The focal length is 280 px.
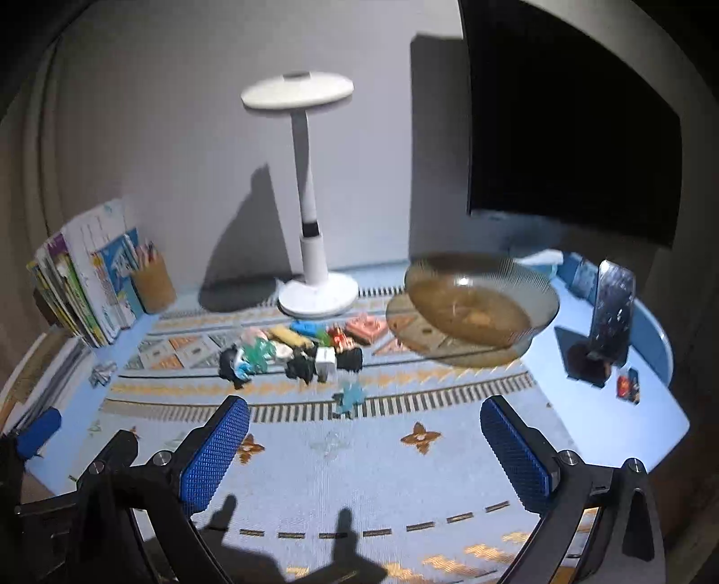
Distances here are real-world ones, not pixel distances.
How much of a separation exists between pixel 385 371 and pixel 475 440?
0.156 metres

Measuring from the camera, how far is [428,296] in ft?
1.628

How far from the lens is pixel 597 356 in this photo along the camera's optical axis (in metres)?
0.289

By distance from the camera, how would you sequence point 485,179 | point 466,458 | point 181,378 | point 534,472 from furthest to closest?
1. point 485,179
2. point 181,378
3. point 466,458
4. point 534,472

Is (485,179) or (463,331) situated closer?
(463,331)

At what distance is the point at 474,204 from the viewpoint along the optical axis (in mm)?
453

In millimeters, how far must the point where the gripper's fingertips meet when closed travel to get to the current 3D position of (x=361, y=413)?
207

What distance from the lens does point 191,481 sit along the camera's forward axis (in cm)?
5.9

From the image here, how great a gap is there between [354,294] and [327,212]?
7.40 inches

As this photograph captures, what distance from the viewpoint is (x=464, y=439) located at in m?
0.278

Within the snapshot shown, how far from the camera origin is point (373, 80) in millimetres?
391

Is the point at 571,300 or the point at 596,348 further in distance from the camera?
the point at 571,300

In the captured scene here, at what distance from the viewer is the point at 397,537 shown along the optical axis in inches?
7.57

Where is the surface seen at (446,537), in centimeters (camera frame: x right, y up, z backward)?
(7.7, -20.2, -18.6)

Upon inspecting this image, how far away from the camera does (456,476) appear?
9.47 inches

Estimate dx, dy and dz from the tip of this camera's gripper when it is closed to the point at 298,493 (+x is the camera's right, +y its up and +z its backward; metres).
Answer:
(-0.066, -0.141, -0.105)

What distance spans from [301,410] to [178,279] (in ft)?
1.725

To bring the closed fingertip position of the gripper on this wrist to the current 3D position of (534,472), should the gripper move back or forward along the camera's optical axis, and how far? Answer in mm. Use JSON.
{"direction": "back", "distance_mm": 68}

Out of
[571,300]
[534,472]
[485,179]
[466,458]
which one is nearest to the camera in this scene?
[534,472]

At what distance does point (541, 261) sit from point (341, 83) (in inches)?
21.61

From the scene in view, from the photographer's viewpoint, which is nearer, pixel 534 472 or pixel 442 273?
pixel 534 472

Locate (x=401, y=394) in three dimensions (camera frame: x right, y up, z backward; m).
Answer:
(0.049, -0.098, -0.343)

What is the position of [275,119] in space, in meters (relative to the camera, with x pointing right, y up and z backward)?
(-0.172, 0.391, -0.423)

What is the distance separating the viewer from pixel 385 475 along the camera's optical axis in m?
0.252

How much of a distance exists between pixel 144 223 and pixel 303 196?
1.427 ft

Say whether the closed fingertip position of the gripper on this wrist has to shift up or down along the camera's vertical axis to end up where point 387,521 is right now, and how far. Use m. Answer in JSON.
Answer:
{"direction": "down", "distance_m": 0.154}

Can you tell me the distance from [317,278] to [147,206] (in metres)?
0.473
